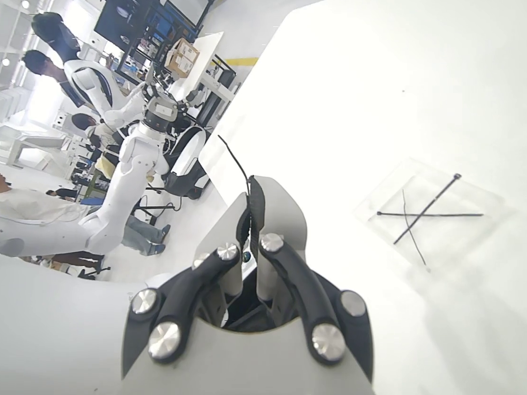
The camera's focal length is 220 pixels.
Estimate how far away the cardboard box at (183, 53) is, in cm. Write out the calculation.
True span ≈ 24.2 cm
Edges: (173, 71), (190, 44)
Span in the image = √((190 - 173)² + (71 - 44)²) = 32 px
Distance from the camera = focal length · true span / span in the image = 220 · 24.2 / 32 = 166.4 cm
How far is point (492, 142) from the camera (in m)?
0.23
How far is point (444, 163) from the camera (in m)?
0.26
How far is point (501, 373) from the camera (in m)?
0.18
